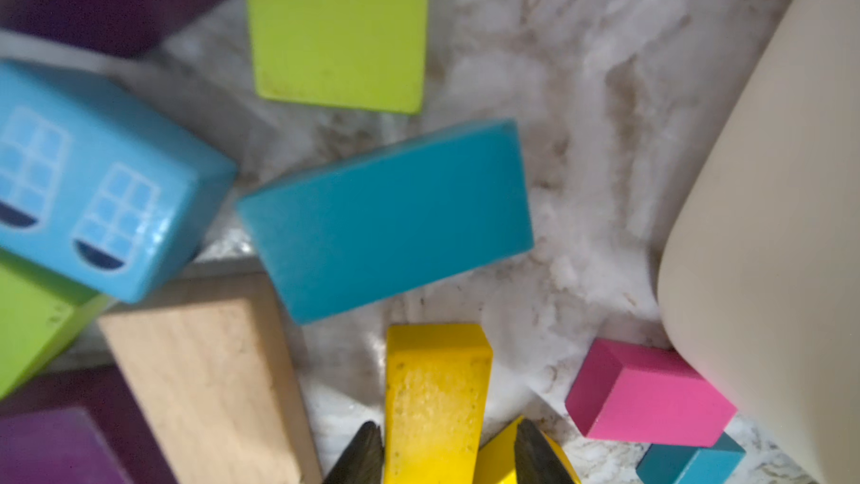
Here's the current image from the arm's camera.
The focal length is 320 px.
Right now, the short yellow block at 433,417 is 0.013 m from the gripper tips.
